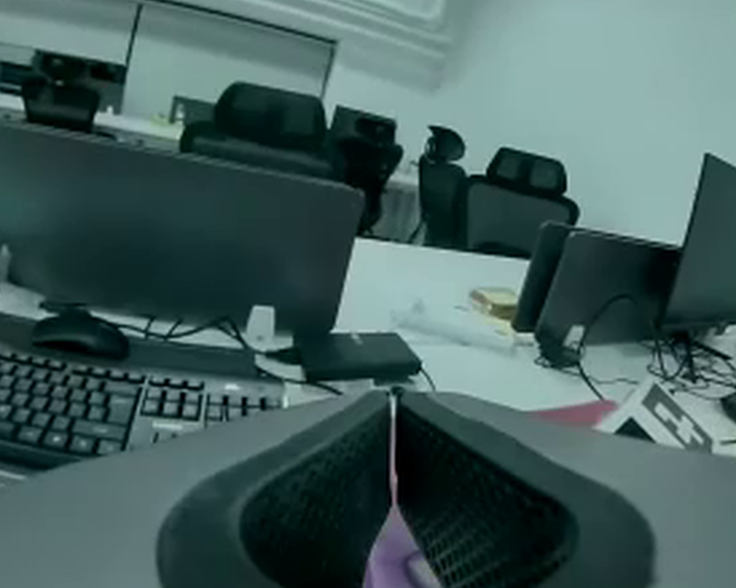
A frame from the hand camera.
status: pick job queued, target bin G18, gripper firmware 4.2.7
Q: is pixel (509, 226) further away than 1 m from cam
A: Yep.
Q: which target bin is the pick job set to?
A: Bin G18
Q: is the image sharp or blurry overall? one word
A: Blurry
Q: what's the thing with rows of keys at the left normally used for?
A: It's used for typing text and commands into a computer.
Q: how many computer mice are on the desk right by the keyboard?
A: Just one
